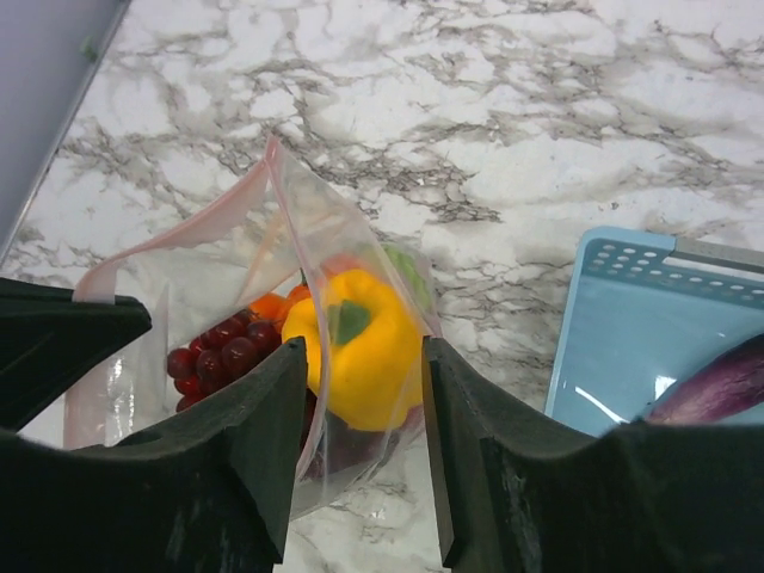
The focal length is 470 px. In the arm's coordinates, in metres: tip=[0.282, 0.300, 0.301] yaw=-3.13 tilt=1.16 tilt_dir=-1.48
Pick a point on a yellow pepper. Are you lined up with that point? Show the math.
Yellow pepper: at (358, 346)
Spot straight below the gripper: (408, 378)
Gap right in the image ≈ -0.020 m
Gap up in the image ≈ 0.013 m
Image right, in the arm's axes = (cos(yaw), sin(yaw)) = (cos(-3.13), sin(-3.13)) = (-1.000, -0.012)
Image up, in the arm's axes = (-sin(yaw), cos(yaw)) = (0.012, -1.000)
Move = gap right * image right + gap up * image up = -0.020 * (-1.000, -0.012) + 0.013 * (0.012, -1.000) = (0.020, -0.013) m
Goal = tip + move = (0.282, 0.300) + (0.020, -0.013) = (0.302, 0.287) m
Length of the move = sqrt(0.020^2 + (-0.013)^2) = 0.024 m
Lined up (within 0.02 m)? 0.024 >= 0.02, so no
